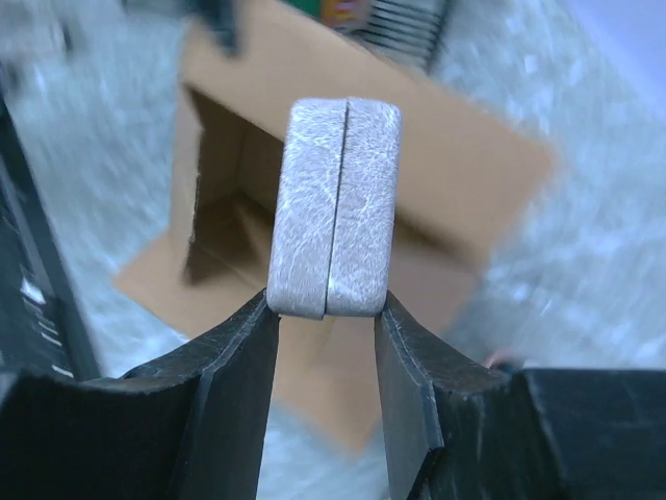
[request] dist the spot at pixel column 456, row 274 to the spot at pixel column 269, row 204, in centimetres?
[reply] Looks like 20.4 cm.
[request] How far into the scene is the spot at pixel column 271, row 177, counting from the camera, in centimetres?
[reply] It's roughly 40.5 cm from the lens.
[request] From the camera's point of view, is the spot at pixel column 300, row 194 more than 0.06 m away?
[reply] yep
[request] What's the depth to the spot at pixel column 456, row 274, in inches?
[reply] The camera is 13.0 in from the spot at pixel column 456, row 274.
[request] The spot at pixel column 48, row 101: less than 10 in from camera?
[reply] nope
